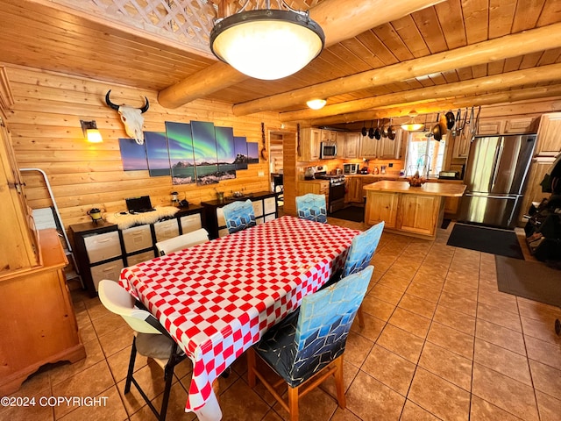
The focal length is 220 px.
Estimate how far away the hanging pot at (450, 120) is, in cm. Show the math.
Endpoints: (448, 111), (451, 130)
Physical span ≈ 29.1 cm
Span in the image = √((451 − 448)² + (130 − 111)²) = 19 px
Distance from the camera = focal length × physical span ÷ span in the image = 220 × 29.1 ÷ 19 = 336.9 cm
